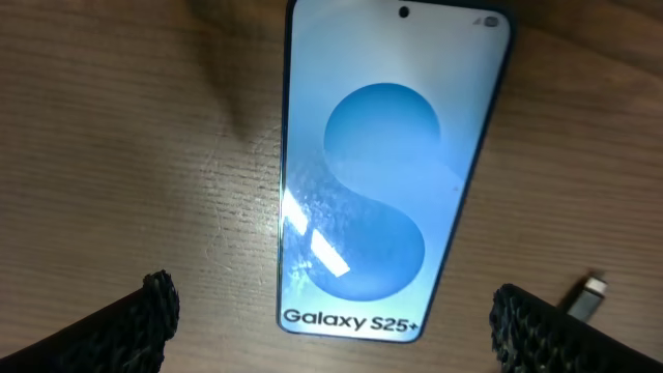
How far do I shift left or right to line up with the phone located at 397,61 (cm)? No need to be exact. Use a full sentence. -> Laterally, the phone located at 397,61 lies away from the gripper tips by 2 centimeters to the right.
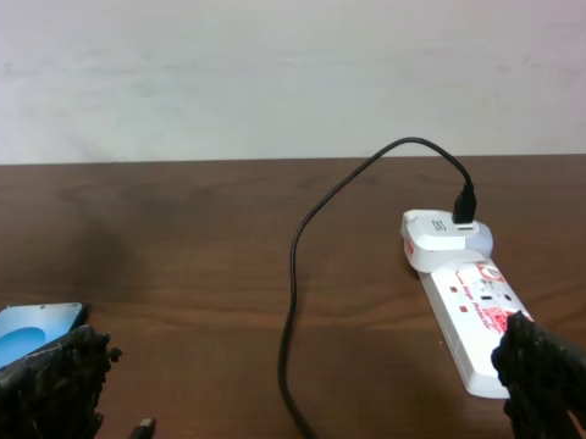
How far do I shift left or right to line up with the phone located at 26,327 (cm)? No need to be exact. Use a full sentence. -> Laterally, the phone located at 26,327 lies away from the gripper tips by 22 centimeters to the left.
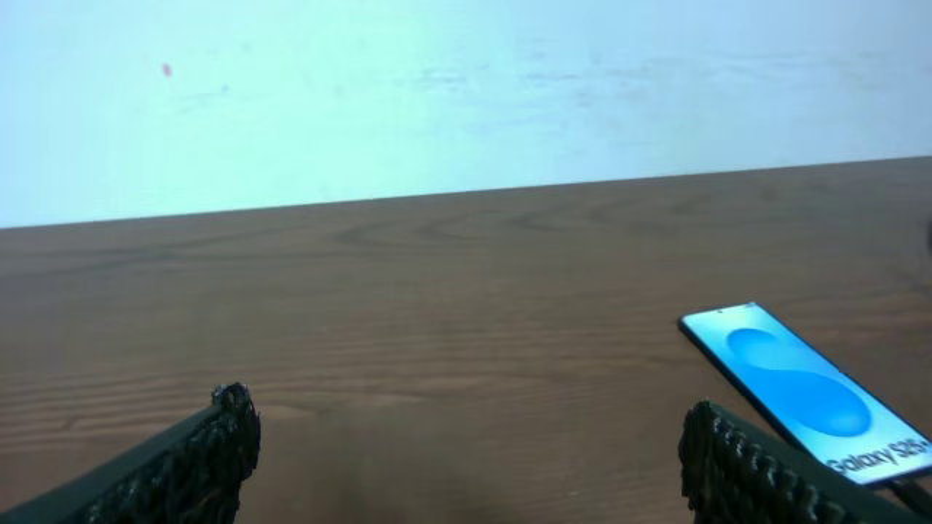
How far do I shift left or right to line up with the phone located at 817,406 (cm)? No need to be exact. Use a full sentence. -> Laterally, the phone located at 817,406 lies away from the gripper tips by 22 centimeters to the right.
